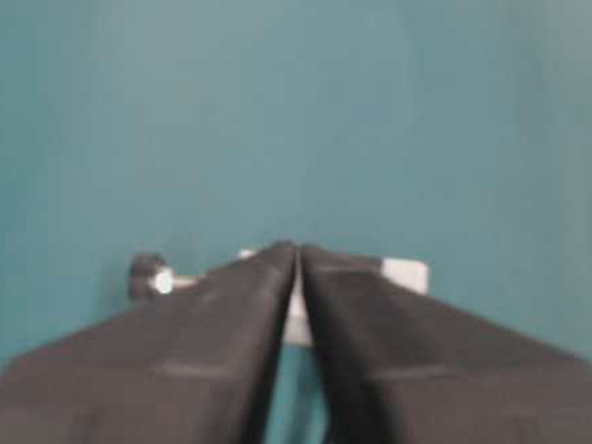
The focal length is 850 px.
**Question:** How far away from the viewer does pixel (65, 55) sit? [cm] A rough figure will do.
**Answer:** 36 centimetres from the camera.

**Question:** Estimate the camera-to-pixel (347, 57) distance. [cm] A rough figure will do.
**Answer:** Its depth is about 36 centimetres.

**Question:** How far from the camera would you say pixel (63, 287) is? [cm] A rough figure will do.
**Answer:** That's 30 centimetres.

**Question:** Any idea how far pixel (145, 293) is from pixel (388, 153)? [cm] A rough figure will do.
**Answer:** Looks like 11 centimetres.

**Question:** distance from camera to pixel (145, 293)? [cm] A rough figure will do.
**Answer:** I'd say 29 centimetres.

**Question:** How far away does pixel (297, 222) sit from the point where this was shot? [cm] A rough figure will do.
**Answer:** Around 32 centimetres.

